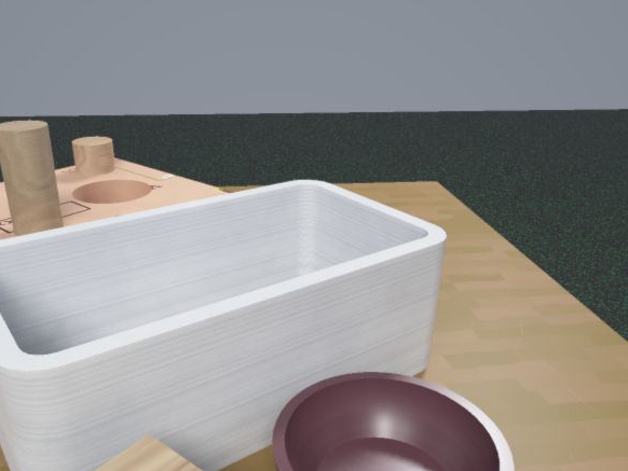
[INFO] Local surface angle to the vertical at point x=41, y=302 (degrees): 0
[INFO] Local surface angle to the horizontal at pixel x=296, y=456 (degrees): 58
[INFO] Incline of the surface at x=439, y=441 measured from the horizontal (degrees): 50
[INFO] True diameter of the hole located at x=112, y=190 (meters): 0.05
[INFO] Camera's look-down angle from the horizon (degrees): 22
